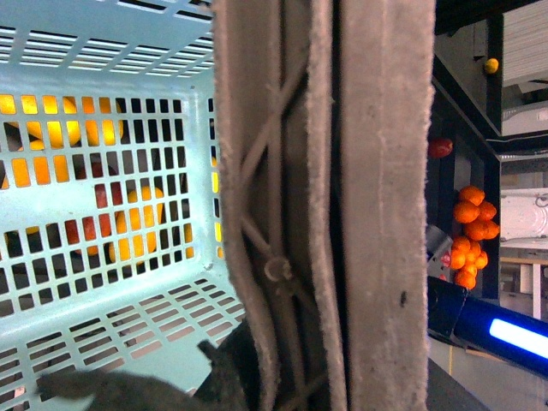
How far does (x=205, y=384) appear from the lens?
3.23 inches

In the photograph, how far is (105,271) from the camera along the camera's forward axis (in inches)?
12.56

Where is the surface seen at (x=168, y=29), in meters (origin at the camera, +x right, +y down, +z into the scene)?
(-0.065, -0.111, 0.209)

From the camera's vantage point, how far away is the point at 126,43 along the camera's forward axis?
0.222m

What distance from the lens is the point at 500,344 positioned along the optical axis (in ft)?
1.080

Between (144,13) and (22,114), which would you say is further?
(22,114)

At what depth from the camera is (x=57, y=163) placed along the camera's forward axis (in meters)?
0.281

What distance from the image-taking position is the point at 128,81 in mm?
296

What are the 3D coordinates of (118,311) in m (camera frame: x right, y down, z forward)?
(-0.149, 0.097, 0.327)

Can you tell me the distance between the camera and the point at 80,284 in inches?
12.52

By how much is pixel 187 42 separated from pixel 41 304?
248 mm

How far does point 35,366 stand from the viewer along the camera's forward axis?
0.833ft

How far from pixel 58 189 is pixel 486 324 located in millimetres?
418

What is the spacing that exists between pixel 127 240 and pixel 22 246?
0.084 m

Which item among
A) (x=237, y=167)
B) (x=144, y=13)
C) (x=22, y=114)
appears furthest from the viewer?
(x=22, y=114)

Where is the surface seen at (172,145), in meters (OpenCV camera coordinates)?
(-0.100, -0.064, 0.338)

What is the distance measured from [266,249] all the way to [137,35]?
0.194 meters

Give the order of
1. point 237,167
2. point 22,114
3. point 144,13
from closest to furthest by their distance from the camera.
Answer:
point 237,167
point 144,13
point 22,114

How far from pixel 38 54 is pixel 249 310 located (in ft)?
0.795

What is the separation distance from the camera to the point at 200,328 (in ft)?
0.976

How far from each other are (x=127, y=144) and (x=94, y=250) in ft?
0.346

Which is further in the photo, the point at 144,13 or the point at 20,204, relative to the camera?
the point at 20,204
